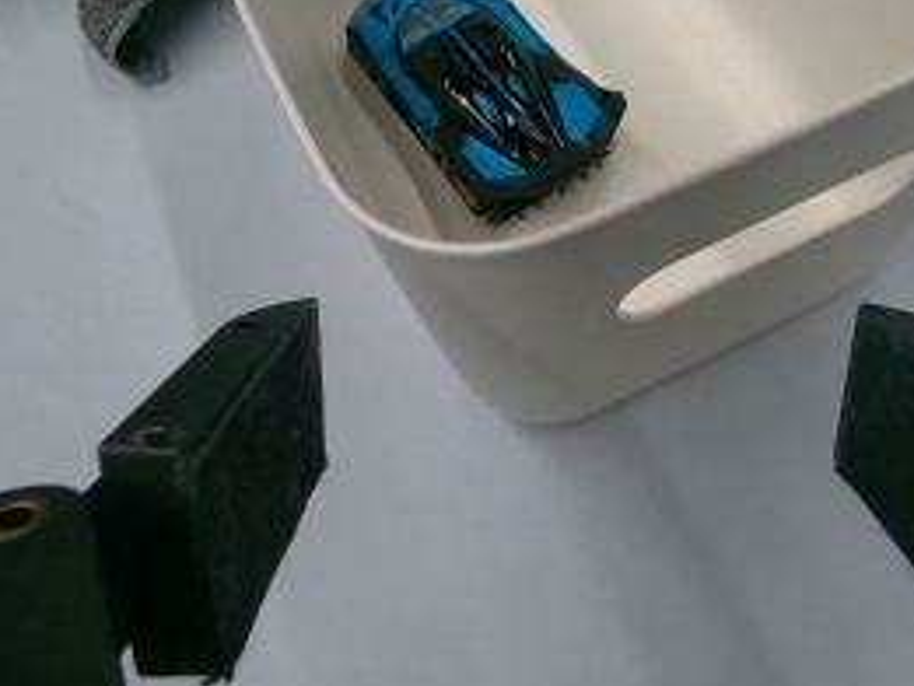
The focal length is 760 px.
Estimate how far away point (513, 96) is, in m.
0.29
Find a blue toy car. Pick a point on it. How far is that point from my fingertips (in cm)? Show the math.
Where the fingertips would meet: pixel (566, 349), depth: about 11.2 cm
Blue toy car: pixel (485, 89), depth: about 29.3 cm
Forward = object depth - fingertip depth = 29.3 - 11.2 = 18.1 cm
Right of the fingertips: about -1.7 cm
Down from the fingertips: about -8.7 cm
Straight-line distance = sqrt(forward^2 + right^2 + down^2) = sqrt(18.1^2 + (-1.7)^2 + (-8.7)^2) = 20.2 cm
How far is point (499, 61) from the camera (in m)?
0.30
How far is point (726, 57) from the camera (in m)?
0.32
